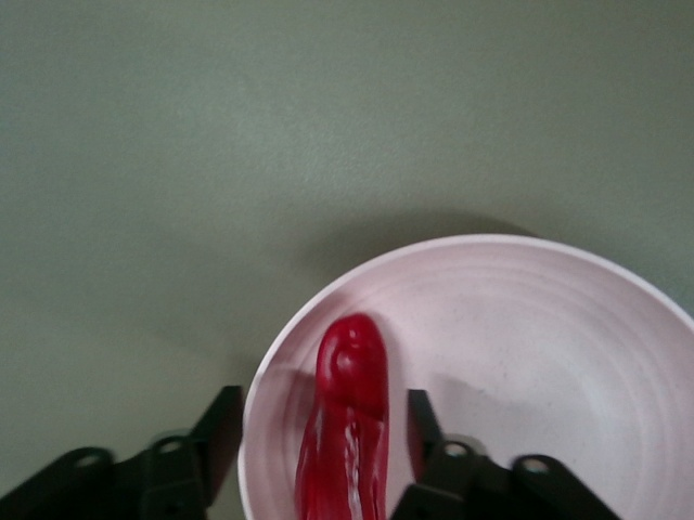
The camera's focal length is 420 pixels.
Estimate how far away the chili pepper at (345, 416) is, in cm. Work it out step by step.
Actual size ≈ 3.2 cm
Edge pixels: (309, 415), (388, 419)
Size in pixels = √((388 - 309)² + (419 - 415)²) = 79 px
Depth = focal length × actual size / size in pixels = 420 × 3.2 / 79 = 17.0 cm
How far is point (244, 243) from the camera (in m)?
0.19
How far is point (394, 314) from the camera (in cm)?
17.6
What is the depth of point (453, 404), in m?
0.18
